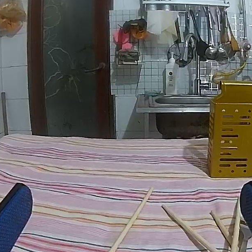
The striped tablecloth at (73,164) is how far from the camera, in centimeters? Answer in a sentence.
From the viewpoint of this photo, the striped tablecloth at (73,164) is 47.3 centimeters away.

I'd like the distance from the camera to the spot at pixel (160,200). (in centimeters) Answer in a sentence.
Measured from the camera, the spot at pixel (160,200) is 34.7 centimeters away.

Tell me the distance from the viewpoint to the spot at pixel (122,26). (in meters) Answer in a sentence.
Along the camera's viewing axis, the spot at pixel (122,26) is 1.586 meters out.

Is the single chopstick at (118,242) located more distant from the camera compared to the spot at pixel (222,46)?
nope

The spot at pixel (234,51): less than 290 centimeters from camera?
yep

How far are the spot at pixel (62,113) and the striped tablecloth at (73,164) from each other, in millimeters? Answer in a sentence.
The striped tablecloth at (73,164) lies at a distance from the spot at pixel (62,113) of about 1412 millimeters.

